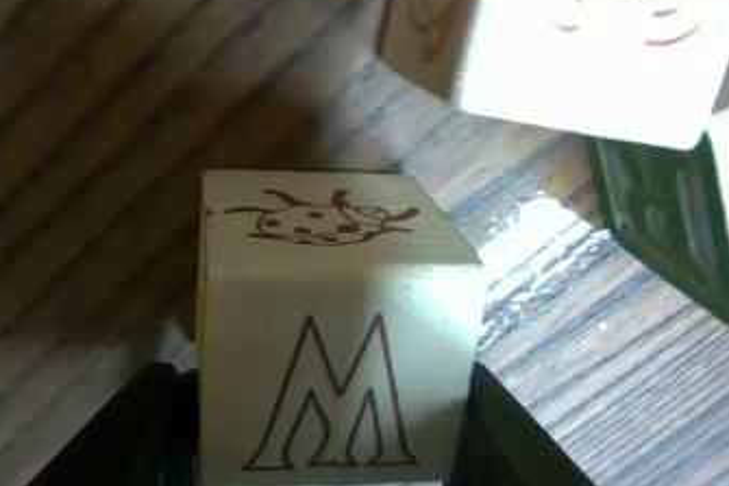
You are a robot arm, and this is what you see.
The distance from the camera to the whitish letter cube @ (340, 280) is 7.6 centimetres.
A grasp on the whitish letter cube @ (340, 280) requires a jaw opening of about 3.1 centimetres.
